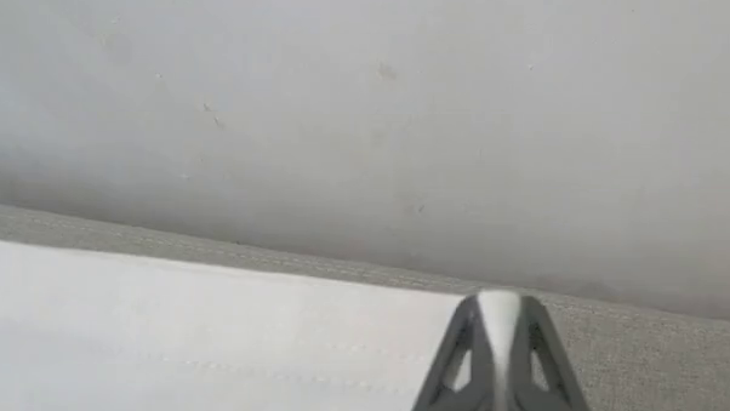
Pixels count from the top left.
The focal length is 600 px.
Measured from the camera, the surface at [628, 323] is 0.26 m away.
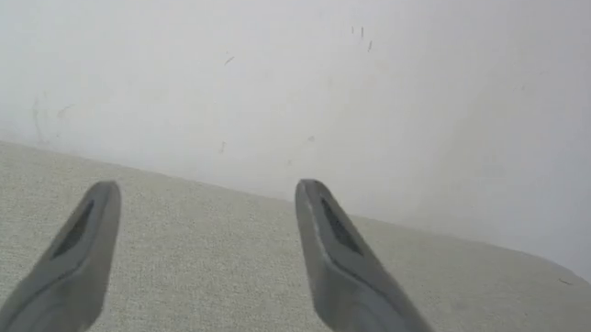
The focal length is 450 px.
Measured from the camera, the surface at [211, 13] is 0.56 m away.
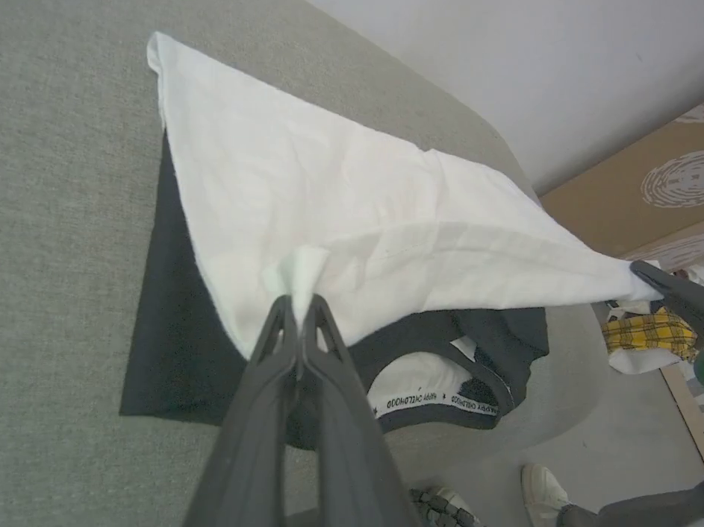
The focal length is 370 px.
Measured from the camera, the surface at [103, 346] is 0.14 m away.
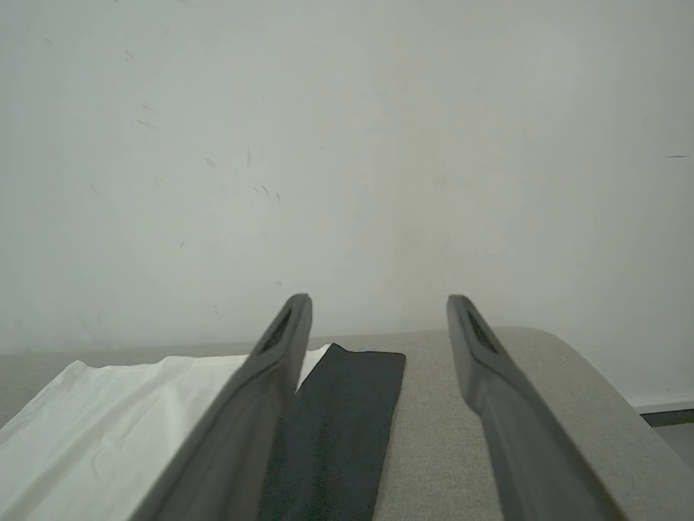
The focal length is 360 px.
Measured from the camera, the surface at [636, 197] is 0.53 m away.
